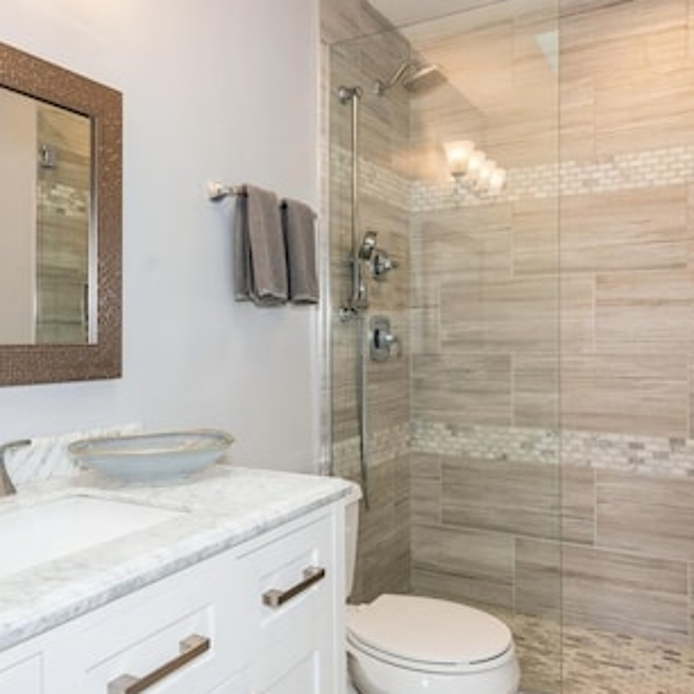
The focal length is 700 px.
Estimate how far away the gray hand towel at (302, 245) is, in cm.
208.0
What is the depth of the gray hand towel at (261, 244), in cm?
193.6
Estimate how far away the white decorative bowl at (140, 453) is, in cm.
138.9
